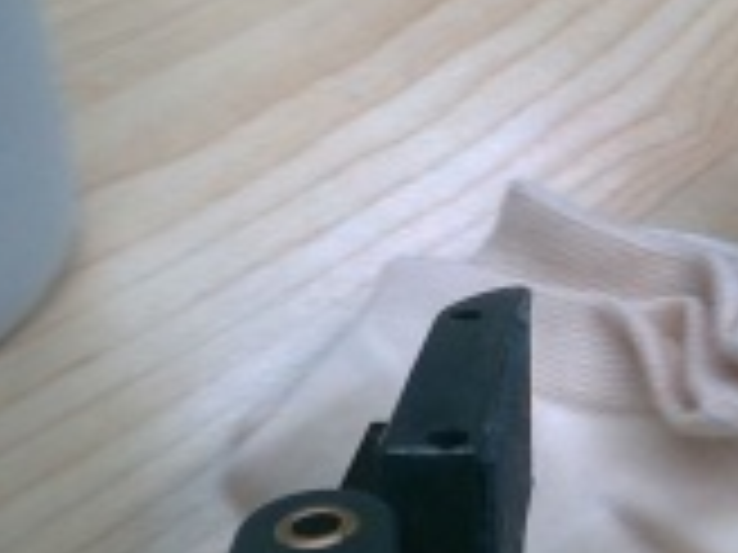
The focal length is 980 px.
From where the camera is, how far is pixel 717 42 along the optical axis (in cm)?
22.2

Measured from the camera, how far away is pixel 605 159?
0.651 feet

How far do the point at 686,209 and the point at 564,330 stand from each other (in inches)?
2.13

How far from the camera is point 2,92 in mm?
130

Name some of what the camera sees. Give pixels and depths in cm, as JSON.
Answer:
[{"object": "pale cloth", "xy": [641, 519], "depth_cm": 14.2}]

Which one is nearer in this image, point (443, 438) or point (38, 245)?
point (443, 438)

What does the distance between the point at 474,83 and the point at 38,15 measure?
96mm

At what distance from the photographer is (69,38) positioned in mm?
205

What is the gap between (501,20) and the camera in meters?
0.22

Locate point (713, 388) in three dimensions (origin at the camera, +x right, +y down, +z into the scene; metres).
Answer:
(0.051, 0.017, 0.138)

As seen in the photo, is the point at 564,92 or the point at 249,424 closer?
the point at 249,424

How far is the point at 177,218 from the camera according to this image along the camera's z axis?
183 mm

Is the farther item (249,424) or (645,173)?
(645,173)

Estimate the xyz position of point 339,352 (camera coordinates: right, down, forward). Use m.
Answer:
(-0.004, 0.012, 0.157)

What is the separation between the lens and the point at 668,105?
0.21m

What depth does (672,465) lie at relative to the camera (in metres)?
0.15

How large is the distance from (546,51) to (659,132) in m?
0.03
